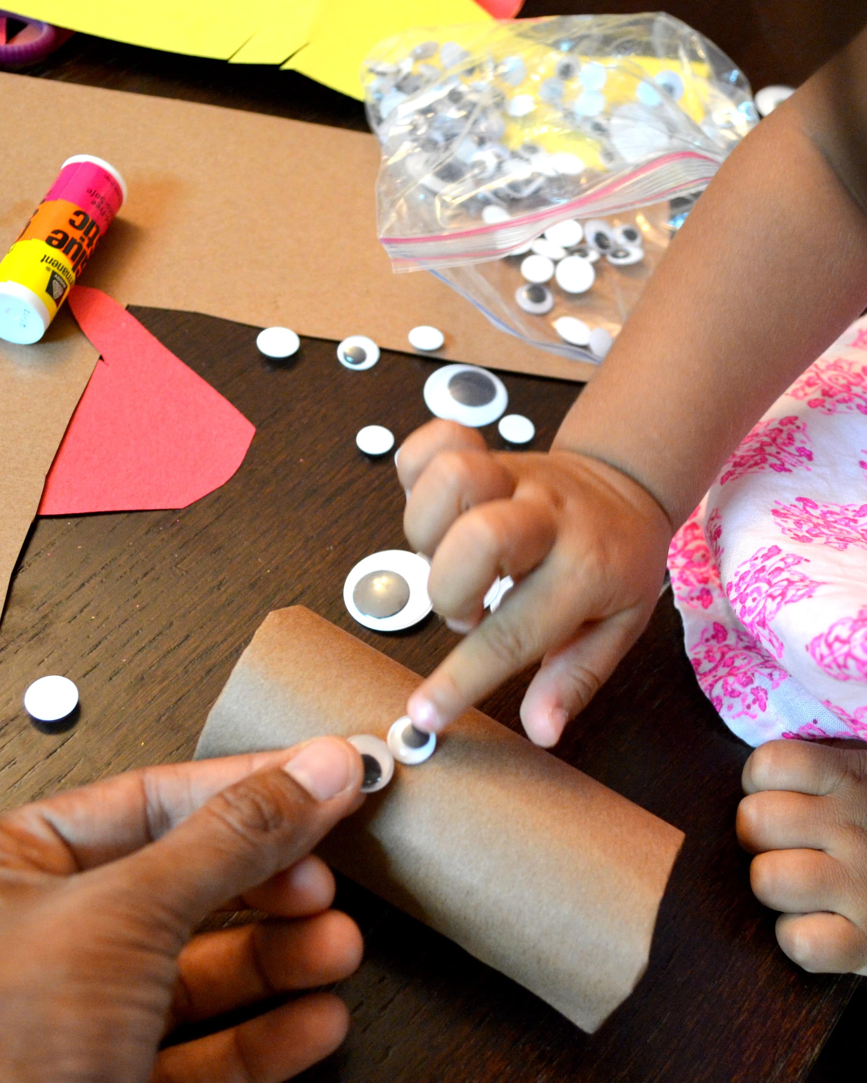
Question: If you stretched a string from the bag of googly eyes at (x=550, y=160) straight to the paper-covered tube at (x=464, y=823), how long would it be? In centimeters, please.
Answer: approx. 22 centimeters

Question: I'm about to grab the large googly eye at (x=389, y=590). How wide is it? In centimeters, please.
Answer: approx. 2 centimeters

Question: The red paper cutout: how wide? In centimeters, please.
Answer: approx. 6 centimeters

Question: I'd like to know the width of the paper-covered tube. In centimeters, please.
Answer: approx. 4 centimeters

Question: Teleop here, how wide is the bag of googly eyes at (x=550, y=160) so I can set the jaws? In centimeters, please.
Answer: approx. 12 centimeters

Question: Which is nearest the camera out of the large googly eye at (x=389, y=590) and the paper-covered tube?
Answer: the paper-covered tube

